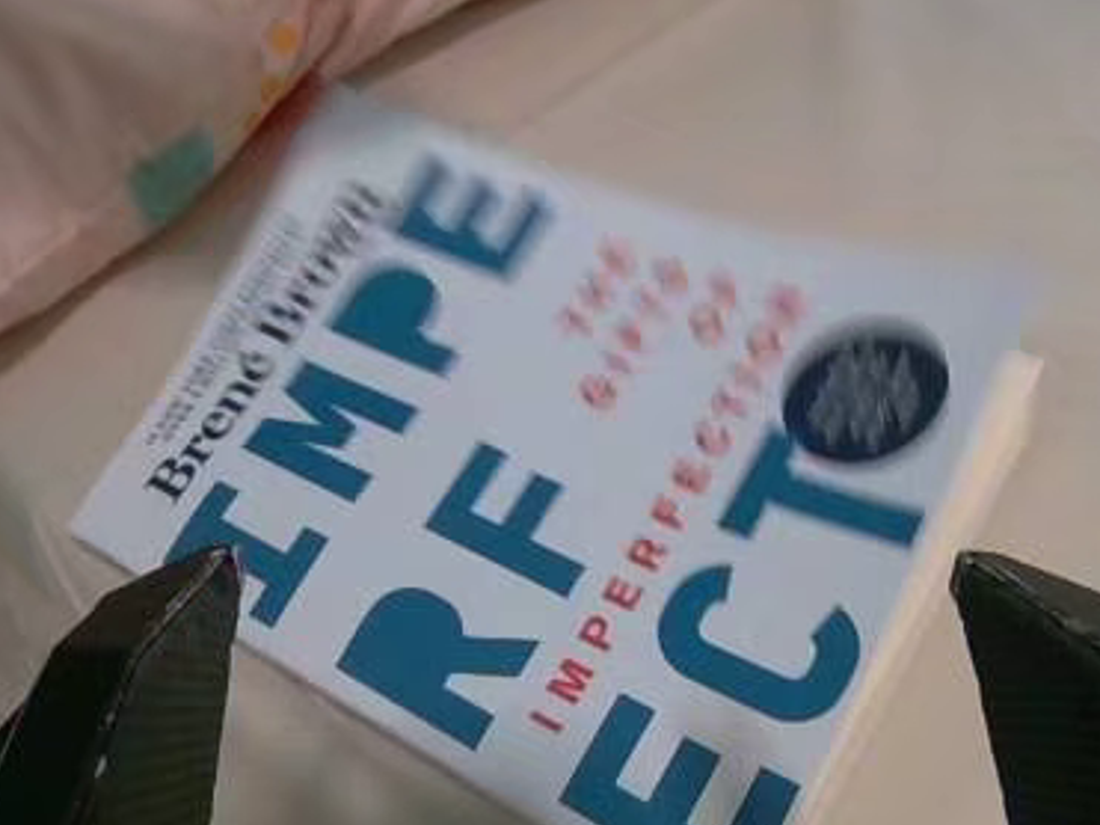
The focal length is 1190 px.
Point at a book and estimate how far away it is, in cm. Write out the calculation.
Pixel: (594, 482)
Opposite edges: (406, 740), (707, 219)
Apparent size = sqrt((707 - 406)^2 + (740 - 219)^2) = 602 px
Physical size ≈ 14.0 cm
Depth = focal length * physical size / apparent size = 1190 * 14.0 / 602 = 27.7 cm
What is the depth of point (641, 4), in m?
0.488
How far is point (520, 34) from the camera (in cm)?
48.0
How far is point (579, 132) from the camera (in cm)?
42.0
